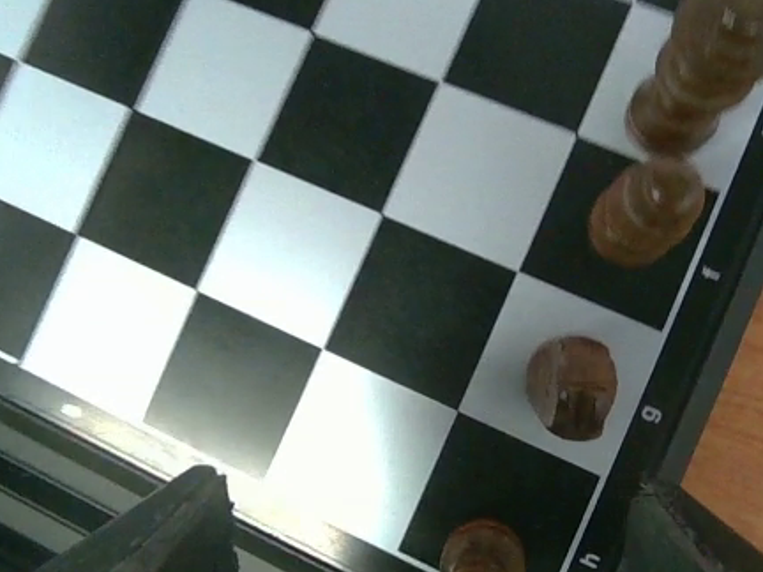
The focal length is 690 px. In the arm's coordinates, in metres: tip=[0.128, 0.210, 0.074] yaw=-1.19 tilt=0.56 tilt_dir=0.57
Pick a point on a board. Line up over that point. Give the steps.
Board: at (244, 143)
Going straight down, the gripper lands at: (465, 458)
Error right in the picture: about -0.050 m
Error up in the picture: about 0.067 m
Picture right, in the arm's axes = (cos(yaw), sin(yaw)) = (cos(-1.19), sin(-1.19)) = (0.372, -0.928)
Picture up, in the arm's axes = (-sin(yaw), cos(yaw)) = (0.928, 0.372)
Move = error right * picture right + error up * picture up = -0.050 * (0.372, -0.928) + 0.067 * (0.928, 0.372) = (0.044, 0.071) m
Goal = tip + move = (0.128, 0.210) + (0.044, 0.071) = (0.172, 0.281) m
Distance to move = sqrt(0.044^2 + 0.071^2) = 0.084 m
Lined up to begin with (within 0.02 m)? 0.084 >= 0.02, so no
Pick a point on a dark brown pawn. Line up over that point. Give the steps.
Dark brown pawn: at (484, 555)
Going straight down, the gripper lands at: (465, 458)
Error right in the picture: about 0.005 m
Error up in the picture: about -0.015 m
Picture right, in the arm's axes = (cos(yaw), sin(yaw)) = (cos(-1.19), sin(-1.19)) = (0.372, -0.928)
Picture up, in the arm's axes = (-sin(yaw), cos(yaw)) = (0.928, 0.372)
Move = error right * picture right + error up * picture up = 0.005 * (0.372, -0.928) + (-0.015) * (0.928, 0.372) = (-0.012, -0.010) m
Goal = tip + move = (0.128, 0.210) + (-0.012, -0.010) = (0.116, 0.200) m
Distance to move = sqrt((-0.012)^2 + (-0.010)^2) = 0.016 m
Lined up to begin with (within 0.02 m)? 0.016 < 0.02, so yes
